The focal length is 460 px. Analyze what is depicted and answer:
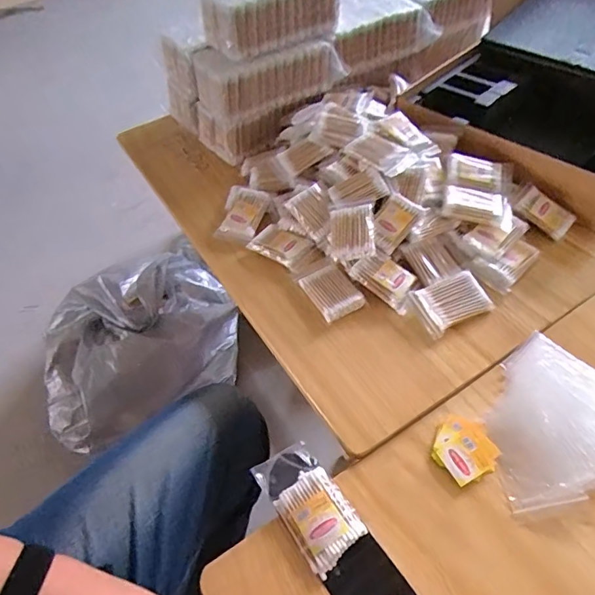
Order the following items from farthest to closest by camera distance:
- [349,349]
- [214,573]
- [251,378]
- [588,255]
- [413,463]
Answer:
[251,378]
[588,255]
[349,349]
[413,463]
[214,573]

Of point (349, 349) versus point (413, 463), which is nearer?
point (413, 463)

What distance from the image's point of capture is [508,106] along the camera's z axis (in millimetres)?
759

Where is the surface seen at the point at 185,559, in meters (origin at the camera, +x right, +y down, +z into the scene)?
(-0.117, 0.272, 0.480)

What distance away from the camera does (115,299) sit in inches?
41.10

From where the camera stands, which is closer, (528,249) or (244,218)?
(528,249)

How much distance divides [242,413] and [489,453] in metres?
0.311

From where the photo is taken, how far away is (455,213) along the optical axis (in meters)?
0.620

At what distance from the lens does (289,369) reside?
541 mm

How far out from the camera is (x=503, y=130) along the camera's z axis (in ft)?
2.464

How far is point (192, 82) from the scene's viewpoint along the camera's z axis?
841 millimetres

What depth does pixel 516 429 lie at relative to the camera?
470 millimetres

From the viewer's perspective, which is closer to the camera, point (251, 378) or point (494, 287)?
point (494, 287)

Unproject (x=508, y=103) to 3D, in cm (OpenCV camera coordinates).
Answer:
(34.7, -31.9, 76.1)

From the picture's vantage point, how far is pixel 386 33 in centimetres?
82.9

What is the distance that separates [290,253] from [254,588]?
40.3cm

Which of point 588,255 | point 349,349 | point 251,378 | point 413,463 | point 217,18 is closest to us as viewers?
point 413,463

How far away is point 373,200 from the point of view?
0.641m

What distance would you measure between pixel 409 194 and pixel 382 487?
0.378m

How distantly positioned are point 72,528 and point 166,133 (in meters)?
0.694

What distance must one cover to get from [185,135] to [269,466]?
25.68 inches

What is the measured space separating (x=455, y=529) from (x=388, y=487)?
7.0cm

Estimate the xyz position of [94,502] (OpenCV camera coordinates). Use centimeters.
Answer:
(-20.7, 20.9, 47.1)
